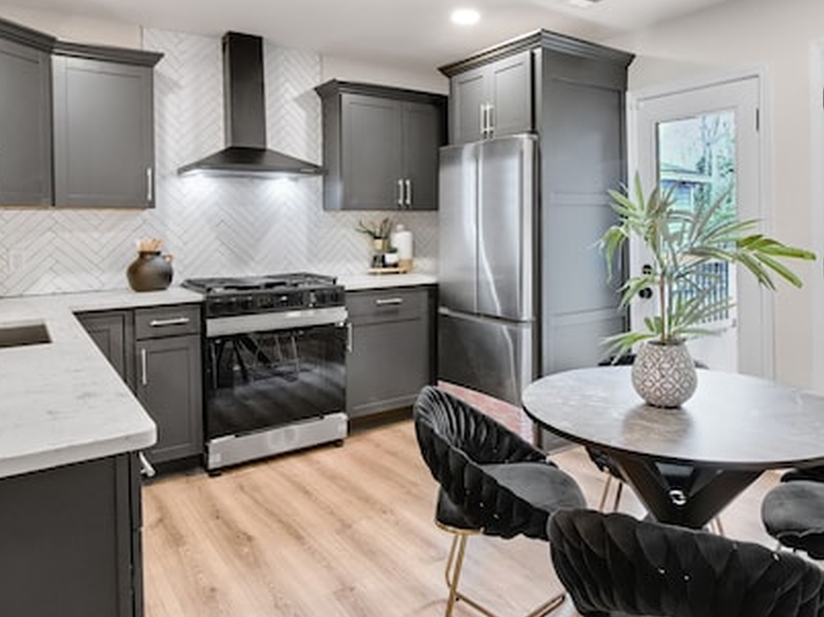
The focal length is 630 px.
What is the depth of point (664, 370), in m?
1.880
